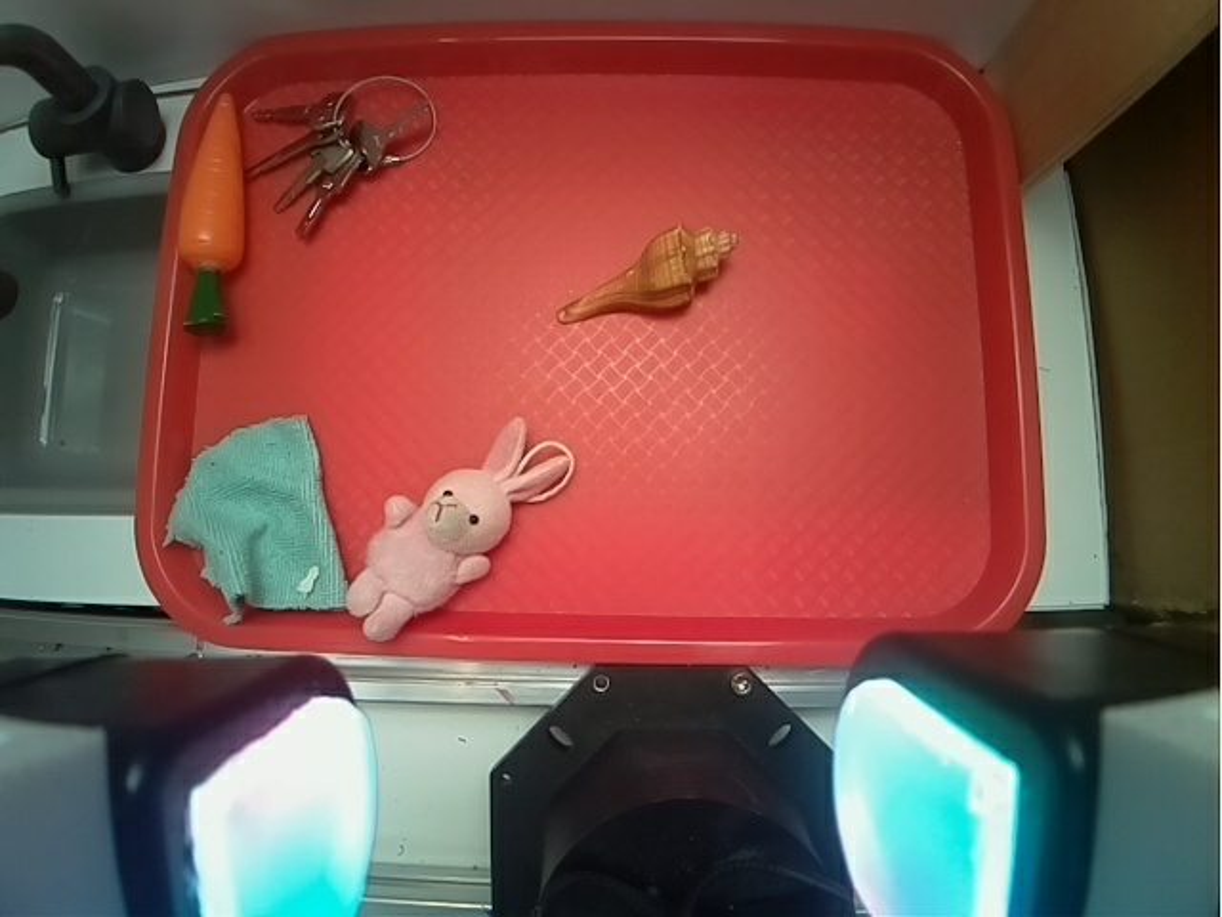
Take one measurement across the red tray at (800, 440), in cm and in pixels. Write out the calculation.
Actual size ≈ 41.8 cm
Edge pixels: (151, 345), (1033, 345)
Apparent size = 1033 - 151 = 882 px
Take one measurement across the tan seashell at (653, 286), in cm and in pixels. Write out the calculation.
Actual size ≈ 2.8 cm
Edge pixels: (635, 262), (672, 311)
Apparent size = sqrt((672 - 635)^2 + (311 - 262)^2) = 61 px
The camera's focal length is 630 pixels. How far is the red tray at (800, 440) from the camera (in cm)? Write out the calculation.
Depth = focal length * actual size / apparent size = 630 * 41.8 / 882 = 29.9 cm
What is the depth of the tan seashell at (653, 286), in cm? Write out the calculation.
Depth = focal length * actual size / apparent size = 630 * 2.8 / 61 = 28.9 cm
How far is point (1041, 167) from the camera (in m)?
0.284
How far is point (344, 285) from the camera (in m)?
0.307
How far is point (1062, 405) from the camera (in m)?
0.295
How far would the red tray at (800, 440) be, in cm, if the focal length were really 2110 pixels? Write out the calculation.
Depth = focal length * actual size / apparent size = 2110 * 41.8 / 882 = 100.0 cm
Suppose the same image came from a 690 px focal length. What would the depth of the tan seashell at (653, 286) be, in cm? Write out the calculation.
Depth = focal length * actual size / apparent size = 690 * 2.8 / 61 = 31.7 cm
